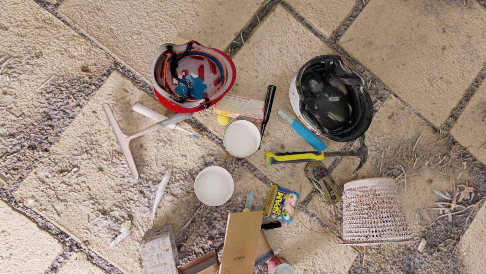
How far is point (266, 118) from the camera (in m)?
1.107
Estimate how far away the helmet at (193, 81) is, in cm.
102.4
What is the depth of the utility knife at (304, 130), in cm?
113.5
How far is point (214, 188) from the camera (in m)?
1.030
